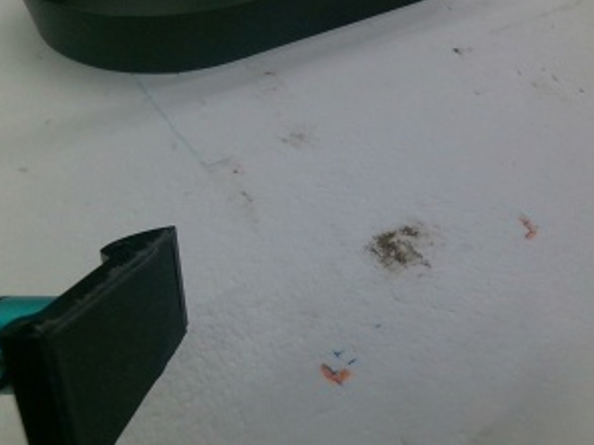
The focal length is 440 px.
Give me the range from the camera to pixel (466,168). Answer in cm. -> Depth: 19.0cm.
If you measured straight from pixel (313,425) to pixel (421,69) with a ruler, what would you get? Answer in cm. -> Around 19.8cm, point to point.
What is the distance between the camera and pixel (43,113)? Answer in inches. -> 8.5in, roughly.
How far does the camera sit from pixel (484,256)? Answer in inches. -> Its depth is about 6.3in.
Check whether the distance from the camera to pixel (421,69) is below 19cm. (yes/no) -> No
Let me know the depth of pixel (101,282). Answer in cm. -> 6.9cm or so.
